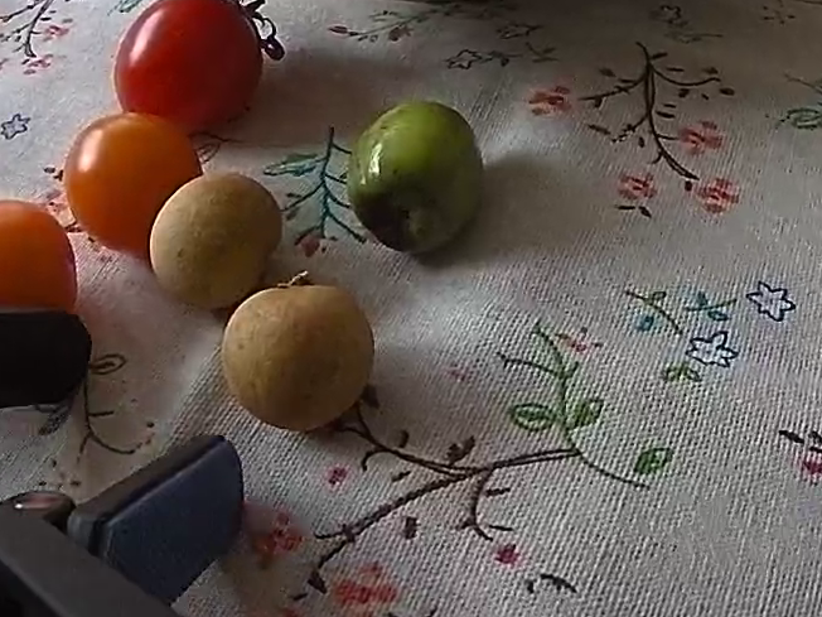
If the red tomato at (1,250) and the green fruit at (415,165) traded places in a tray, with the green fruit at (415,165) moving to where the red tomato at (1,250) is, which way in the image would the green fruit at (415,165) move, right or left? Left
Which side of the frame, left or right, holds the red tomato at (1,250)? Left
